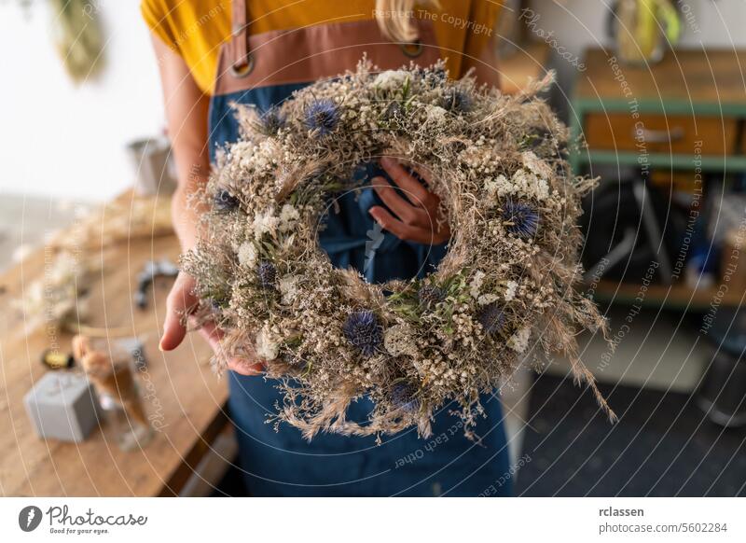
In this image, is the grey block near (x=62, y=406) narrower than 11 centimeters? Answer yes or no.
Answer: Yes
